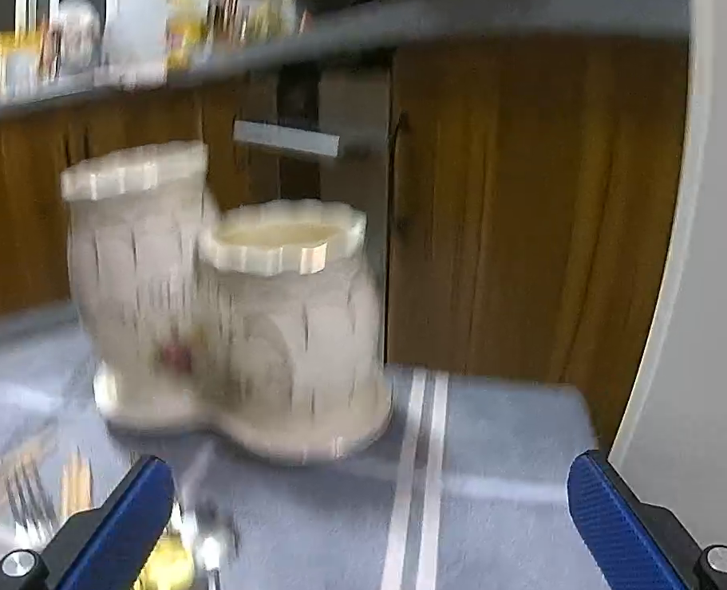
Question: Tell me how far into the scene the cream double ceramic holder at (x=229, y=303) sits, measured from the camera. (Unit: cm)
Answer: The camera's distance to the cream double ceramic holder at (x=229, y=303) comes out to 20.7 centimeters.

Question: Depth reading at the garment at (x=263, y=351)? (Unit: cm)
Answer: I can't find the garment in this picture.

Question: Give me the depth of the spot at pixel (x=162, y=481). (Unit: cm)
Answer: The depth of the spot at pixel (x=162, y=481) is 9.9 centimeters.

